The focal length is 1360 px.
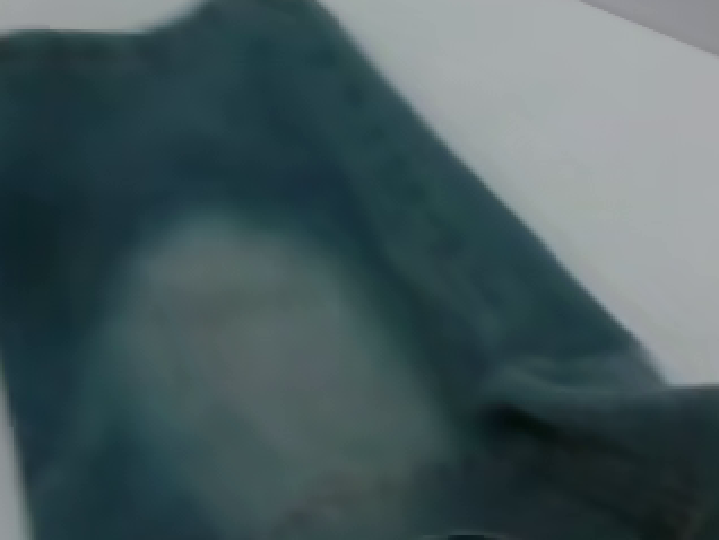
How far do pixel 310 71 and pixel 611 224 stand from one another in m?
0.139

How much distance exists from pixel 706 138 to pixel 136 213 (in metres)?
0.213

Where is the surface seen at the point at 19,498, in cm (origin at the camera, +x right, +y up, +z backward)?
(-11.3, -7.6, -45.2)

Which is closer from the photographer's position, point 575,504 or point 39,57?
point 575,504

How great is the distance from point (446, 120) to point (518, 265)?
0.292ft

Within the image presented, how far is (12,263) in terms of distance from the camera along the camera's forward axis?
1.688 ft

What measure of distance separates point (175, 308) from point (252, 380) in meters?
0.045

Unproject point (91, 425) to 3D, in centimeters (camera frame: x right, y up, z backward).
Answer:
(-9.0, -5.3, -45.9)

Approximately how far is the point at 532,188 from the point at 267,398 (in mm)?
127

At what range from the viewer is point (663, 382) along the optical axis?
433mm

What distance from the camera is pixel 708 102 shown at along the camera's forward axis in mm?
514

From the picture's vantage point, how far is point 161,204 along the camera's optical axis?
52.2 cm

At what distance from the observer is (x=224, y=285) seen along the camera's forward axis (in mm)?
491

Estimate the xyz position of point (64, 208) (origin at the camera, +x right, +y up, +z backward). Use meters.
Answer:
(-0.115, 0.024, -0.526)

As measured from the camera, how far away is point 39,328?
0.494 m

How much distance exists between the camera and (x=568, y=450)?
416 mm

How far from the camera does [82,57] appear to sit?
572 millimetres

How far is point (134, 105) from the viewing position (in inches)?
21.83

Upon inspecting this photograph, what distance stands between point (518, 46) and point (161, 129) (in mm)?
148
